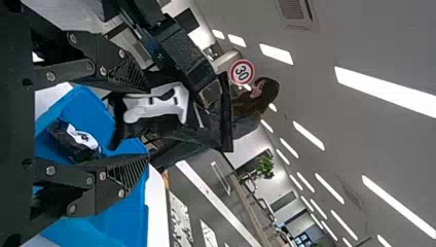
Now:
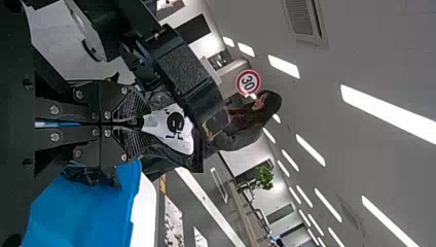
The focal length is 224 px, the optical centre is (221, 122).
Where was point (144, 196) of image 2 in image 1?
[153, 184]
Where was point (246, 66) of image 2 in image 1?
[238, 57]
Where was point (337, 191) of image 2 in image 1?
[338, 174]
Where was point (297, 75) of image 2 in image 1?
[291, 62]
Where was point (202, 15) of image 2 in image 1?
[189, 10]
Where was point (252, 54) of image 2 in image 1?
[243, 44]
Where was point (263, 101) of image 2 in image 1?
[261, 88]
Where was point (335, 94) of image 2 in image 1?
[331, 77]
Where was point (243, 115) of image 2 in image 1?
[241, 104]
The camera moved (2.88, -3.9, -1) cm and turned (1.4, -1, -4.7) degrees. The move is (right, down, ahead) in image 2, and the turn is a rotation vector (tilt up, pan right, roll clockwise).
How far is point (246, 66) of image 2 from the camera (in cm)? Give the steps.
In image 1: (238, 57)
Lens distortion: small
Without the rotation = (238, 57) rotated by (-1.4, 1, 4.7) degrees = (247, 65)
Parallax in x = 247 - 246 = 1 px, too small to triangulate
Depth ≈ 712.0 cm
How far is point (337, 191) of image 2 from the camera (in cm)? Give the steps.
In image 1: (338, 174)
Lens distortion: small
Without the rotation = (338, 174) rotated by (-1.4, 1, 4.7) degrees = (339, 190)
Parallax in x = 339 - 337 = 2 px, too small to triangulate
Depth ≈ 492.5 cm
